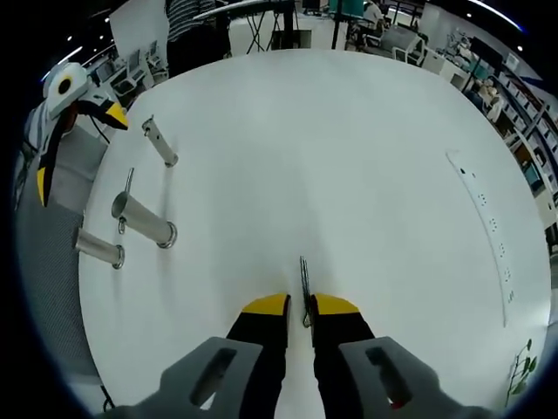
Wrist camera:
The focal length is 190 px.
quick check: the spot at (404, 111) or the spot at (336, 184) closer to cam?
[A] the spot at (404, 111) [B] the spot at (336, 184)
B
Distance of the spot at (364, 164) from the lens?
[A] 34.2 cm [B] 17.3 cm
B
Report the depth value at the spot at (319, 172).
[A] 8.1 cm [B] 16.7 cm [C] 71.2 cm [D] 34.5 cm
B
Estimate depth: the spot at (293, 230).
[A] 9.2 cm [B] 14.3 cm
B
